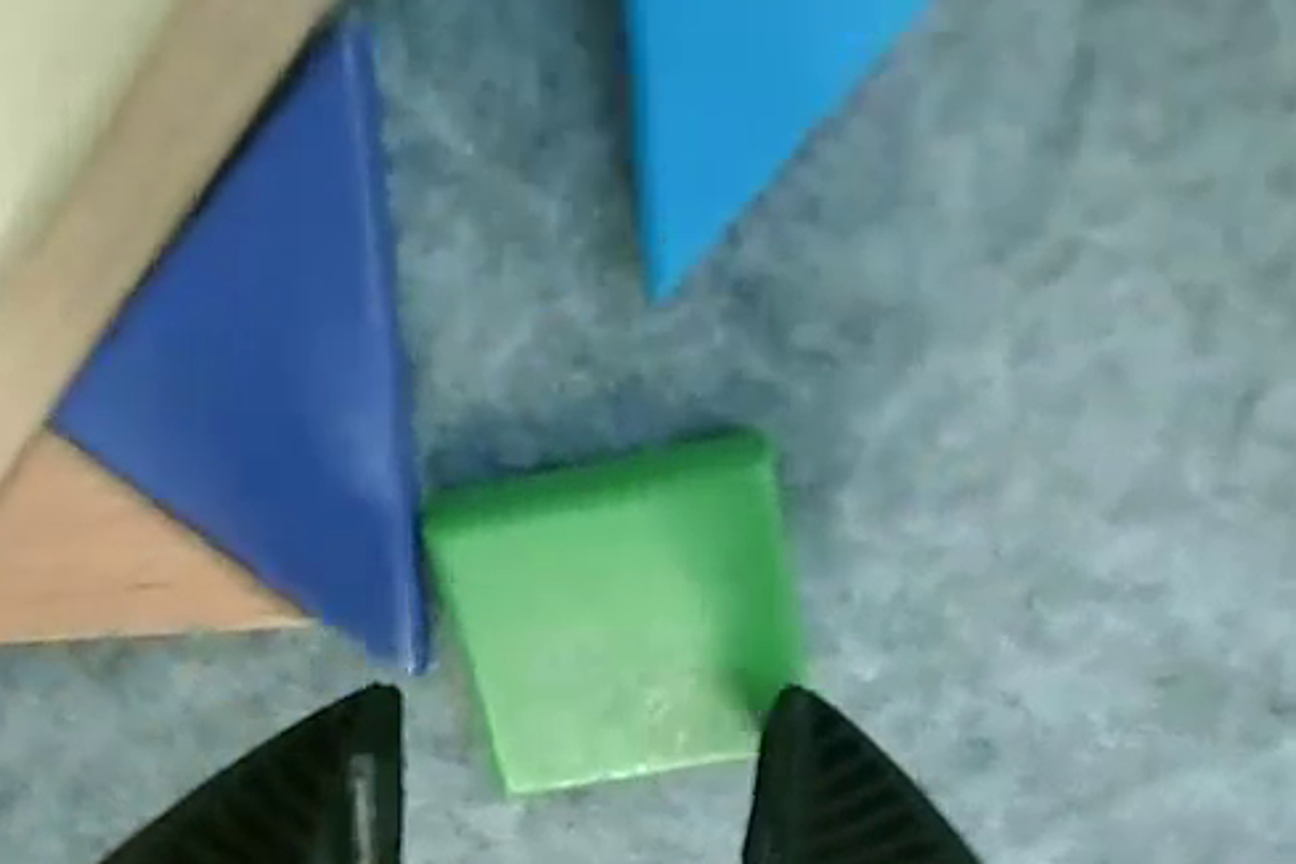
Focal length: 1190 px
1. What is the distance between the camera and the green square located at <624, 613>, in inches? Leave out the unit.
4.8
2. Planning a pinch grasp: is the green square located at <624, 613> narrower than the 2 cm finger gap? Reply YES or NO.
NO
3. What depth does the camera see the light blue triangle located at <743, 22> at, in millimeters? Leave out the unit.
97
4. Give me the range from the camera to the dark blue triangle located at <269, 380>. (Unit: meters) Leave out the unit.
0.113
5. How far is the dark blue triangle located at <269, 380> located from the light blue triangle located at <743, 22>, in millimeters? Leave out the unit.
52
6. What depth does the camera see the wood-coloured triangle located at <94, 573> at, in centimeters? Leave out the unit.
12.3
